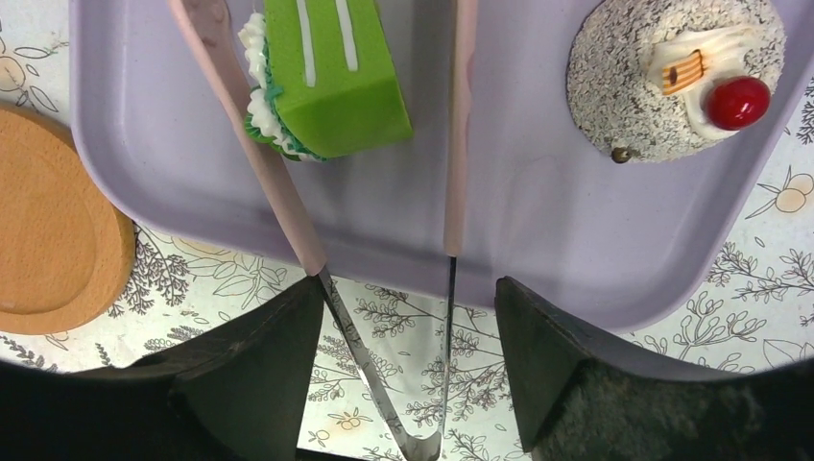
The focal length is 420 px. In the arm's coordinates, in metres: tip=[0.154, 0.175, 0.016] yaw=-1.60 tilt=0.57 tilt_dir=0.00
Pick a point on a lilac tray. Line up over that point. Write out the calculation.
Lilac tray: at (606, 230)
Spot straight below the gripper: (409, 277)
Gap right in the image ≈ 0.074 m
Gap up in the image ≈ 0.016 m
Image right, in the arm's axes = (cos(yaw), sin(yaw)) = (cos(-1.60), sin(-1.60)) = (-0.029, -1.000)
Image up, in the arm's axes = (-sin(yaw), cos(yaw)) = (1.000, -0.029)
Move = gap right * image right + gap up * image up = 0.074 * (-0.029, -1.000) + 0.016 * (1.000, -0.029) = (0.014, -0.074) m
Target = tip + move = (0.154, 0.175) + (0.014, -0.074) = (0.168, 0.101) m
Distance to move = sqrt(0.014^2 + (-0.074)^2) = 0.075 m
Lined up before moving (within 0.02 m)? 0.075 >= 0.02, so no
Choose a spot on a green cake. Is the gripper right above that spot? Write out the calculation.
Green cake: at (326, 106)
Spot straight below the gripper: (409, 277)
Gap right in the image ≈ -0.017 m
Gap up in the image ≈ 0.063 m
Image right, in the arm's axes = (cos(yaw), sin(yaw)) = (cos(-1.60), sin(-1.60)) = (-0.029, -1.000)
Image up, in the arm's axes = (-sin(yaw), cos(yaw)) = (1.000, -0.029)
Move = gap right * image right + gap up * image up = -0.017 * (-0.029, -1.000) + 0.063 * (1.000, -0.029) = (0.063, 0.015) m
Target = tip + move = (0.154, 0.175) + (0.063, 0.015) = (0.217, 0.190) m
Distance to move = sqrt(0.063^2 + 0.015^2) = 0.065 m
Lined up (within 0.02 m)? 0.065 >= 0.02, so no
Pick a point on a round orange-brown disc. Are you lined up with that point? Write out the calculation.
Round orange-brown disc: at (66, 234)
Spot straight below the gripper: (409, 277)
Gap right in the image ≈ -0.126 m
Gap up in the image ≈ 0.018 m
Image right, in the arm's axes = (cos(yaw), sin(yaw)) = (cos(-1.60), sin(-1.60)) = (-0.029, -1.000)
Image up, in the arm's axes = (-sin(yaw), cos(yaw)) = (1.000, -0.029)
Move = gap right * image right + gap up * image up = -0.126 * (-0.029, -1.000) + 0.018 * (1.000, -0.029) = (0.022, 0.125) m
Target = tip + move = (0.154, 0.175) + (0.022, 0.125) = (0.176, 0.300) m
Distance to move = sqrt(0.022^2 + 0.125^2) = 0.127 m
Lined up (within 0.02 m)? 0.127 >= 0.02, so no
